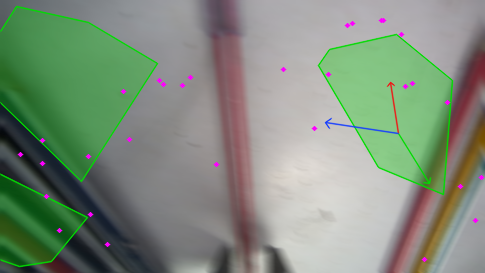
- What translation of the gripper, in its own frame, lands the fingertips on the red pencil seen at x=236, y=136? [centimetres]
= 0.7 left / 6.1 up / 0.8 forward
